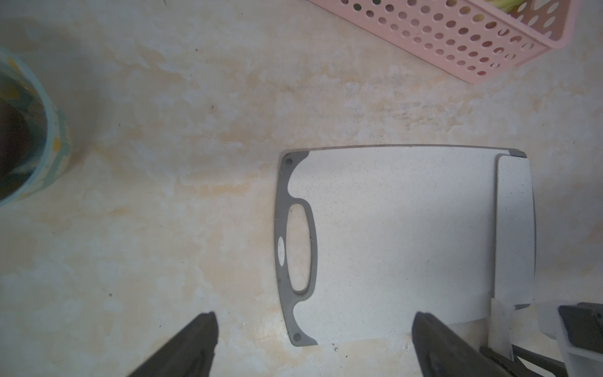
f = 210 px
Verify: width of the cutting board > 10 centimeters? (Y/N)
Y
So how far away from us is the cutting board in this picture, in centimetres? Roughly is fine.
25
